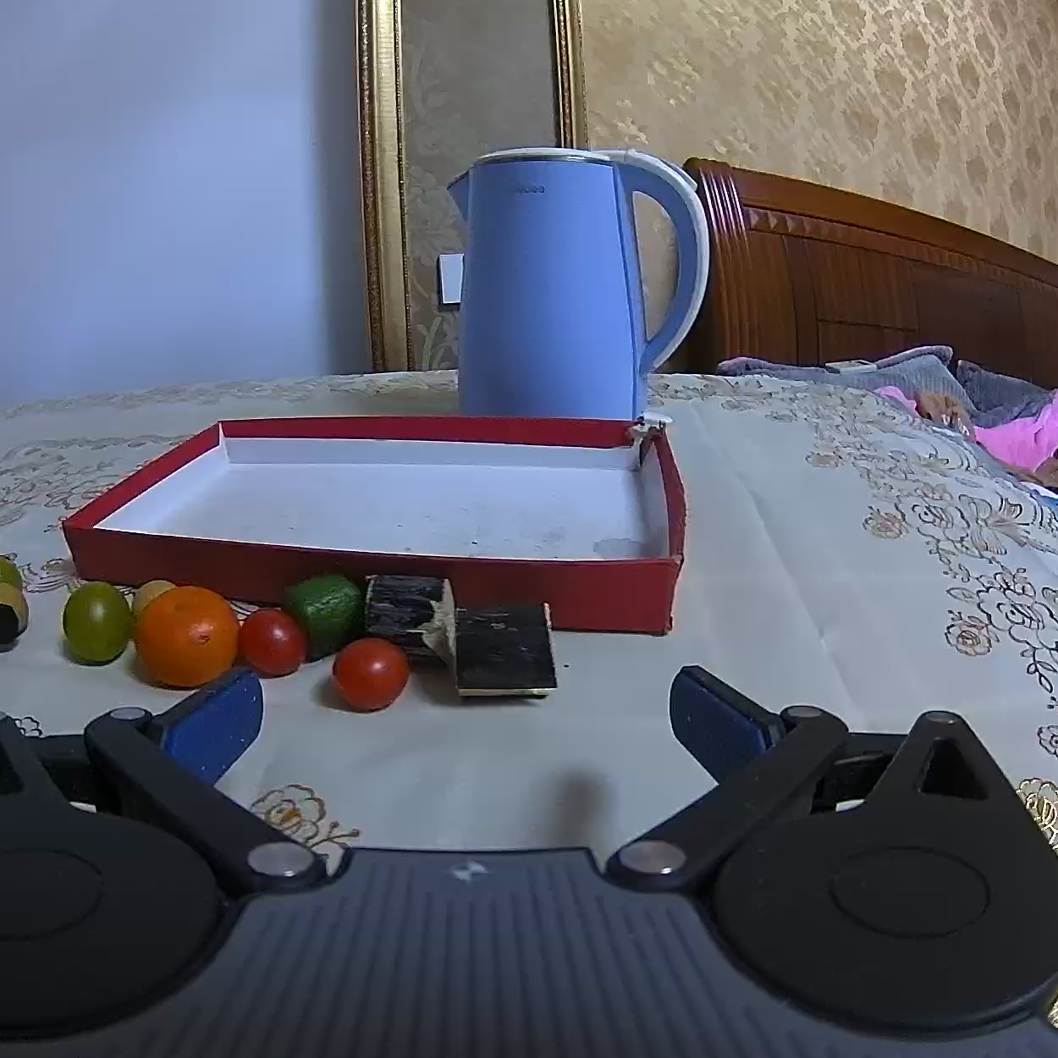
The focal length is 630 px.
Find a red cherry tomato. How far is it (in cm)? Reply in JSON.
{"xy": [368, 669], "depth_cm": 21.6}
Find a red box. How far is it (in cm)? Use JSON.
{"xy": [575, 509], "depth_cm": 36.7}
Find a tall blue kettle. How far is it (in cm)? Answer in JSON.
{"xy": [551, 299], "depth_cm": 43.8}
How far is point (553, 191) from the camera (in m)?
0.41
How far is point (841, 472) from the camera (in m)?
0.41
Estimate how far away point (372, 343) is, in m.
1.08
